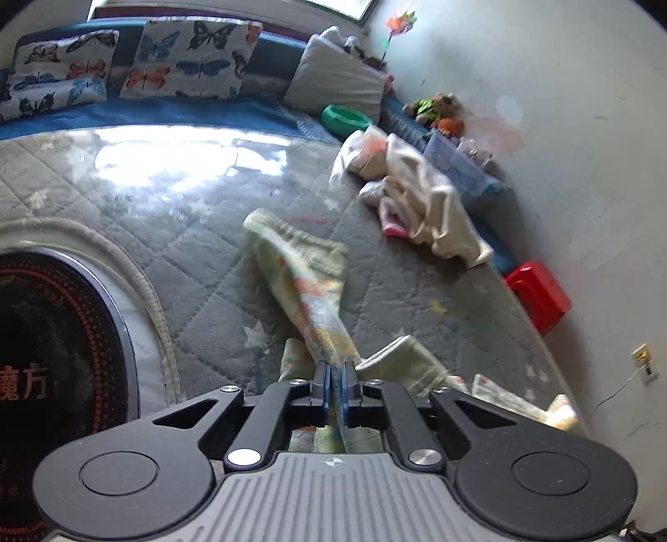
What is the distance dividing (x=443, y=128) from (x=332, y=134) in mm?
660

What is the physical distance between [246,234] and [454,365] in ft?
0.736

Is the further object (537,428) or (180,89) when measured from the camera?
(180,89)

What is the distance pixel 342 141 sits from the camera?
1.359m

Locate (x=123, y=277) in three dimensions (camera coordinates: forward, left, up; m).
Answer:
(0.187, 0.154, 0.011)

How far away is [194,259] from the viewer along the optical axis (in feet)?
0.735

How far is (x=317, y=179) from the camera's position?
1.255ft

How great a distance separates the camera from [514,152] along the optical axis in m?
1.311

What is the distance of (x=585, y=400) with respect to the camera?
3.612ft

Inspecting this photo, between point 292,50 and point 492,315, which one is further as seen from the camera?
point 292,50

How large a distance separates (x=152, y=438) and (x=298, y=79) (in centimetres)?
180.1

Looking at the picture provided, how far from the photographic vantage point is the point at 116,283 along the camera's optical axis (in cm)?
18.1

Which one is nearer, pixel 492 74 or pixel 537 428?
pixel 537 428

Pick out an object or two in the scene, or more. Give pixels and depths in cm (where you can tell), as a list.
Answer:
- round black heater plate [50, 346]
- shirt [309, 287]: 21.0 cm

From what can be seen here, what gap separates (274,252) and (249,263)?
2.9 cm

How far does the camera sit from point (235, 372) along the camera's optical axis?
0.606ft

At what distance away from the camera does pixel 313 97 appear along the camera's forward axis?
1453mm

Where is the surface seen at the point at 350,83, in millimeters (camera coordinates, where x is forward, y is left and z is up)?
(1501, -82, 1219)
